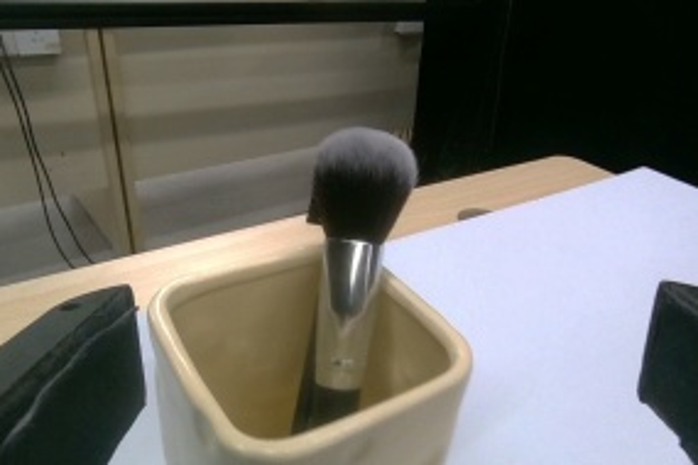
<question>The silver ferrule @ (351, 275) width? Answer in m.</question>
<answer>0.018 meters</answer>
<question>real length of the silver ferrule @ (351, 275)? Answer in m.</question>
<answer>0.050 meters</answer>
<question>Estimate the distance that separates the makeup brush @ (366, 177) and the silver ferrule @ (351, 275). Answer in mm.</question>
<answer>32 millimeters</answer>
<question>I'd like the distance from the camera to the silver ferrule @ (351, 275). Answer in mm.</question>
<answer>174 millimeters</answer>
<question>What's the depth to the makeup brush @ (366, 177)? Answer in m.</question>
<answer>0.170 meters</answer>
